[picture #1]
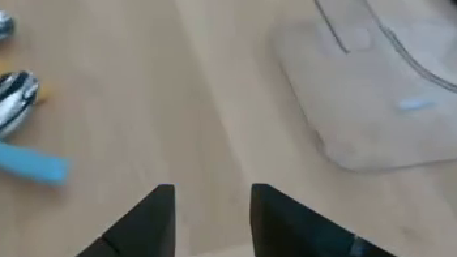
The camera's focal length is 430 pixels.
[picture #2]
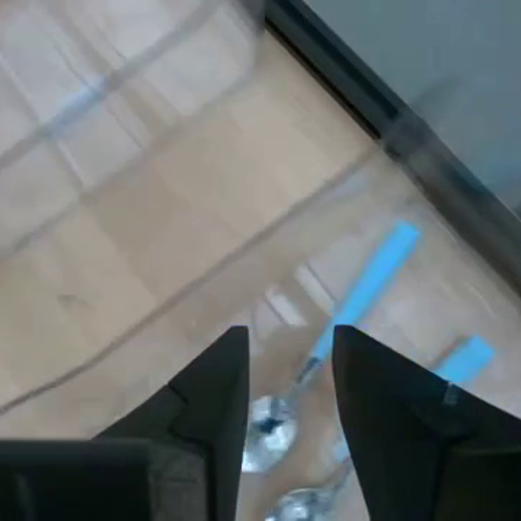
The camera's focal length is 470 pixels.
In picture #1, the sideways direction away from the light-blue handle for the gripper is right.
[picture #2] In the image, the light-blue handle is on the right.
